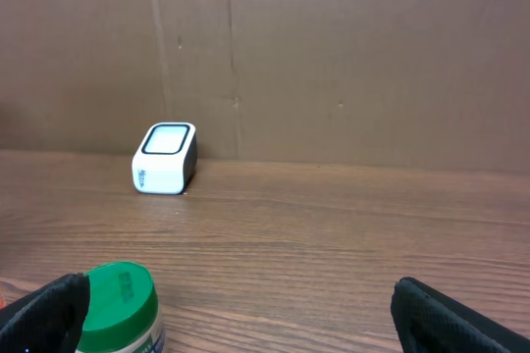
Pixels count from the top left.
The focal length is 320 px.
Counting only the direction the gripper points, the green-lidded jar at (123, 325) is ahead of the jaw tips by 8 cm.
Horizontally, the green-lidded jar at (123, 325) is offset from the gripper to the left.
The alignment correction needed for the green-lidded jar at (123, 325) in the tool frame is 8 cm left and 11 cm down.
